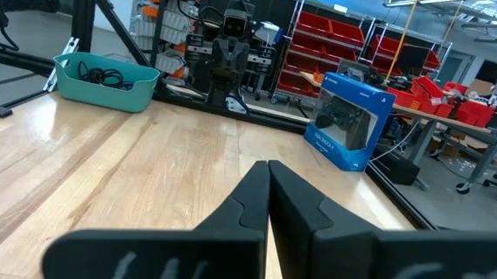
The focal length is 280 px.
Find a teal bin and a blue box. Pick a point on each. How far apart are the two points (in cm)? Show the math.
Teal bin: pixel (130, 101), depth ≈ 58.0 cm
Blue box: pixel (354, 105), depth ≈ 58.8 cm
Gap in the image plane ≈ 46.2 cm
Depth gap = 58.8 - 58.0 = 0.8 cm
Distance = sqrt(gap in the image plane^2 + depth gap^2) = sqrt(46.2^2 + 0.8^2) = 46.2 cm
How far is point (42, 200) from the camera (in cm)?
30.5
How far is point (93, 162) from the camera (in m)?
0.395
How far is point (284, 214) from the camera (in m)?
0.079
